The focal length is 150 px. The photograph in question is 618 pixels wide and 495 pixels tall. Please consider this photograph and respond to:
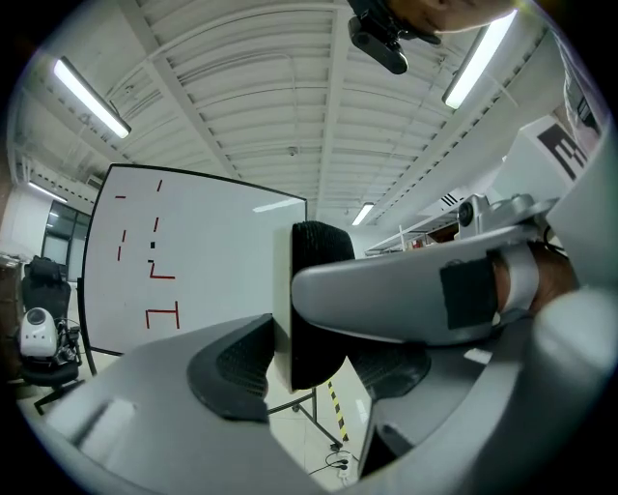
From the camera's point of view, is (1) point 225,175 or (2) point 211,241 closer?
(2) point 211,241

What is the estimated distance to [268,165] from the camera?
2111mm

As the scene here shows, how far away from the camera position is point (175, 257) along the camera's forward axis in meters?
0.494

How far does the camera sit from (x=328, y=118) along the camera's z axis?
1.209 metres

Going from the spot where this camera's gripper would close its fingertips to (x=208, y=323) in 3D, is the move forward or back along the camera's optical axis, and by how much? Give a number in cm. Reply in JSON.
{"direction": "forward", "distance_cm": 41.2}

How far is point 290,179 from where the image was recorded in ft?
8.176

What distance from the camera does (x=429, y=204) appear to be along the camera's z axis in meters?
2.329

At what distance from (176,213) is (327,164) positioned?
2.005 metres

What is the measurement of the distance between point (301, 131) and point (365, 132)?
80.0 cm

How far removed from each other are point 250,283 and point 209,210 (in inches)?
16.00

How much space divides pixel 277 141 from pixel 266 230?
159.1cm

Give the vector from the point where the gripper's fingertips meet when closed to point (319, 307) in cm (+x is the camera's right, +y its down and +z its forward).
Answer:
(-0.4, -2.7, -5.0)

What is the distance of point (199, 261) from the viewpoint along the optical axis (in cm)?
55.1

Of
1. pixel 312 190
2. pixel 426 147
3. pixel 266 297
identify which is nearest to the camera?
pixel 266 297

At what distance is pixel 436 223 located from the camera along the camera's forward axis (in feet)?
5.878

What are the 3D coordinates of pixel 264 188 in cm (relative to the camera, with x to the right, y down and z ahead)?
(-26.1, -34.2, 78.8)

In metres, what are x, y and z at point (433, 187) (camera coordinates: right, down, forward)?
(2.273, -1.104, 2.090)

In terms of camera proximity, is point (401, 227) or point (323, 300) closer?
point (323, 300)

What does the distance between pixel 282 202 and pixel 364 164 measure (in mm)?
1943

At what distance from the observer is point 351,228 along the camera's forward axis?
3796 millimetres

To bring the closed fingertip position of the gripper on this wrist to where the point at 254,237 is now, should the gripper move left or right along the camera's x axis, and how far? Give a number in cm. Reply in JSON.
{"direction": "left", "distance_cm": 28.7}

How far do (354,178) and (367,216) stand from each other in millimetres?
1433

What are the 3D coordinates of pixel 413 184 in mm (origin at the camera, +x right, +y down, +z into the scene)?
(2143, -1293, 2481)

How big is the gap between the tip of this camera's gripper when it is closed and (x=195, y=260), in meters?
0.665

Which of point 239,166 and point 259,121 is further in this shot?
point 239,166

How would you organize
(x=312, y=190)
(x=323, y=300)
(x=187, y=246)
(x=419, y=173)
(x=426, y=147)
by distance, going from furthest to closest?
(x=312, y=190)
(x=419, y=173)
(x=426, y=147)
(x=187, y=246)
(x=323, y=300)

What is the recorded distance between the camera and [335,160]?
6.653 feet
